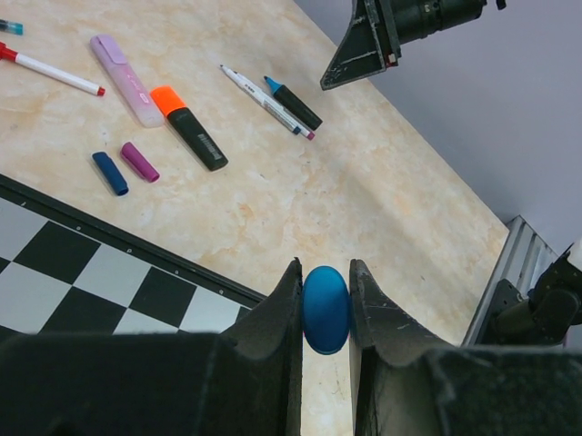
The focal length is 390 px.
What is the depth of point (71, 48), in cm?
39.5
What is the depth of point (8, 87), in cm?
33.5
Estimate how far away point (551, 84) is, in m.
0.644
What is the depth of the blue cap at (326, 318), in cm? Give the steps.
Real size ≈ 2.6 cm
Endpoints: (326, 266), (326, 354)
Apparent size = 354 - 266 = 88 px
Depth = focal length * real size / apparent size = 390 * 2.6 / 88 = 11.5 cm
